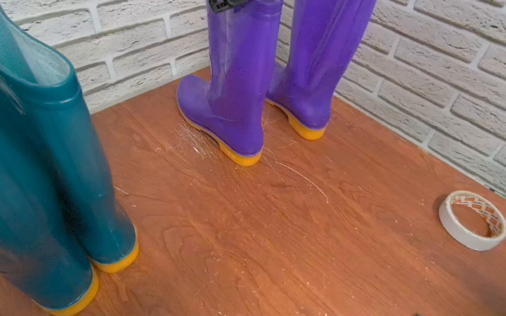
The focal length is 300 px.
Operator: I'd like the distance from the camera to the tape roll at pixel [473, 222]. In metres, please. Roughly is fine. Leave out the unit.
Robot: 0.47
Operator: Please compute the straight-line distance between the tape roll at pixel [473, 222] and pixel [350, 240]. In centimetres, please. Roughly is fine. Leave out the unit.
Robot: 22
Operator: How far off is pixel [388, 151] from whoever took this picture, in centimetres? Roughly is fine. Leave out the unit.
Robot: 57
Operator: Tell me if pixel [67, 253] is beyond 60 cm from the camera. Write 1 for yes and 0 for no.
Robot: 0
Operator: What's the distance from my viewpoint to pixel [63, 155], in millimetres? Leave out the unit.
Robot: 240
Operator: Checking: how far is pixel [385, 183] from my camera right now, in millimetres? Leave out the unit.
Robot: 516
